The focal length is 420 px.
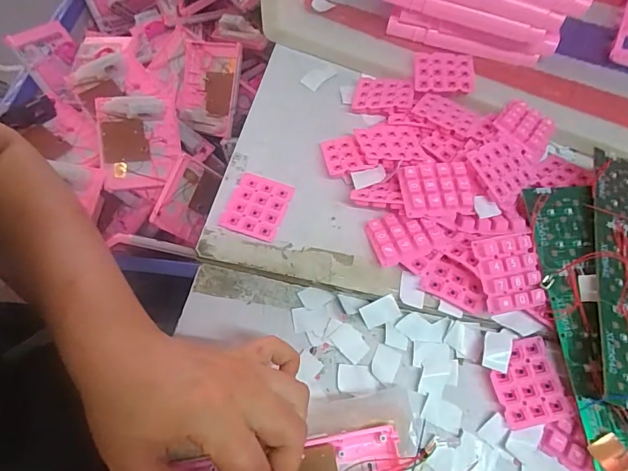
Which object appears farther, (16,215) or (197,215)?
(197,215)

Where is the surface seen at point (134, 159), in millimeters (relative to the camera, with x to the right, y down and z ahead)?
(-314, -133, 729)

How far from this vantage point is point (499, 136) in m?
0.379

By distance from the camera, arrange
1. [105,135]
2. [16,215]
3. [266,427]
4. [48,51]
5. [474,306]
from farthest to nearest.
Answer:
[48,51] > [105,135] > [474,306] > [16,215] > [266,427]

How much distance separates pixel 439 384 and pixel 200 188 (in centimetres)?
54.6

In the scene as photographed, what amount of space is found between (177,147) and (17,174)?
445 millimetres

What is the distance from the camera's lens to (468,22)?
41.8cm

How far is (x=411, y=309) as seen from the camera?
0.339 metres

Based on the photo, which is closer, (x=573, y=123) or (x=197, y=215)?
(x=573, y=123)

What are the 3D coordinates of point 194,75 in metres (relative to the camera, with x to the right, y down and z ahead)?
(-0.229, -0.306, 0.795)

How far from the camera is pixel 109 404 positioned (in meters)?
0.216

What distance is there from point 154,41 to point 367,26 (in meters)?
0.556

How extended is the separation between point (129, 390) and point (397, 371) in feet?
0.651

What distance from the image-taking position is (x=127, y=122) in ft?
2.389

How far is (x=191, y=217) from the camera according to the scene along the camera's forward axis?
720mm

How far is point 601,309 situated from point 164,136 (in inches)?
27.05

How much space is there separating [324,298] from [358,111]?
200mm

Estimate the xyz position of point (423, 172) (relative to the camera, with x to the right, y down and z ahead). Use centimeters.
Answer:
(9.4, -5.4, 35.7)

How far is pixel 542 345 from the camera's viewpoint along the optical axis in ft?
1.075

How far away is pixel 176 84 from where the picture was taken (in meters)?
0.826

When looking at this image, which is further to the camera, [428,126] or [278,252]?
[428,126]

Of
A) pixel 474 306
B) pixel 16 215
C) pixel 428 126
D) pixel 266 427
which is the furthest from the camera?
pixel 428 126

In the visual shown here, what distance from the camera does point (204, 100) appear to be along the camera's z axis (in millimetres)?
790
